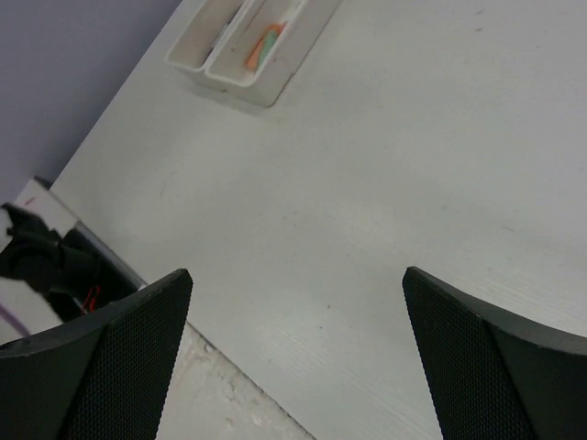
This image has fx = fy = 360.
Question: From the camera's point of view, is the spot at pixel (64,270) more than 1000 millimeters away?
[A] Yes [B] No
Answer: B

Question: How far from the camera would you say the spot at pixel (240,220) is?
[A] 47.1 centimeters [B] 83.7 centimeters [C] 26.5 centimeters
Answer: A

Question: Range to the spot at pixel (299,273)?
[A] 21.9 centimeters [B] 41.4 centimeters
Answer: B

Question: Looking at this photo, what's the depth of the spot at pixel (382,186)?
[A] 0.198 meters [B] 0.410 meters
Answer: B

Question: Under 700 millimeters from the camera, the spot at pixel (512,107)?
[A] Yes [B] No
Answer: A

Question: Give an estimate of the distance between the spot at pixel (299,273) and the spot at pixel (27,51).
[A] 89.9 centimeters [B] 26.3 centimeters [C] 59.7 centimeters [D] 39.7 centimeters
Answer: C

